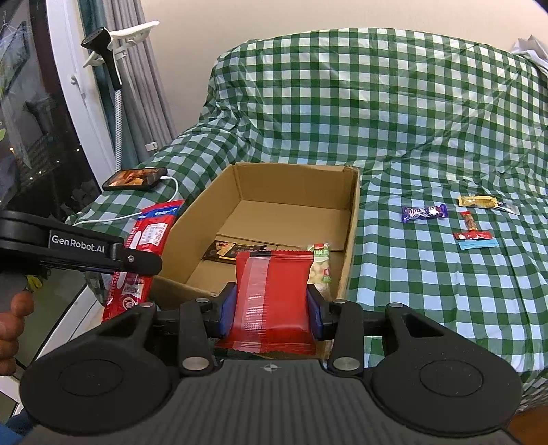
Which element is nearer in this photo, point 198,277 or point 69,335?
point 198,277

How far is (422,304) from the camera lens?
0.352 meters

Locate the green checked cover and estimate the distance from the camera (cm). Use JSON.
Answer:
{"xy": [428, 273], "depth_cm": 39.9}

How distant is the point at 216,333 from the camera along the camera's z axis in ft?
0.298

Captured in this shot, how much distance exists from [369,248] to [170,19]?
1.176 metres

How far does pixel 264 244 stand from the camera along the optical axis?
49.5 cm

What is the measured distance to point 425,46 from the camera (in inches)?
20.15

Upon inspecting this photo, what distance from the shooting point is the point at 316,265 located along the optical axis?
397mm

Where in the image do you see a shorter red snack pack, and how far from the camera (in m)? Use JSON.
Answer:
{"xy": [272, 290], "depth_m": 0.133}

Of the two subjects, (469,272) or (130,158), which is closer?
(469,272)

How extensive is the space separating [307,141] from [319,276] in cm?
52.2

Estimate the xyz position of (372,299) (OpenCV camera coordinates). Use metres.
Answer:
(0.164, 0.115, 0.383)

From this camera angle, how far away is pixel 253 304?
126 millimetres

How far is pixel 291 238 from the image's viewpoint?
0.496 metres

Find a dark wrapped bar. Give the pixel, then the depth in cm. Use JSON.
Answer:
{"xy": [223, 251], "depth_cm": 46.7}

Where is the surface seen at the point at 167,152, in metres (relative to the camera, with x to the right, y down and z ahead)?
(-0.272, -0.197, 0.609)

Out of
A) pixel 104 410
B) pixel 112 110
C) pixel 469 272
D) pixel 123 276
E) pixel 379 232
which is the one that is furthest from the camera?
pixel 112 110

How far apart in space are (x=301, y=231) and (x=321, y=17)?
0.736 metres

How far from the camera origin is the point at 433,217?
0.505 metres

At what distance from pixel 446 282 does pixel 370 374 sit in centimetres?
43.3
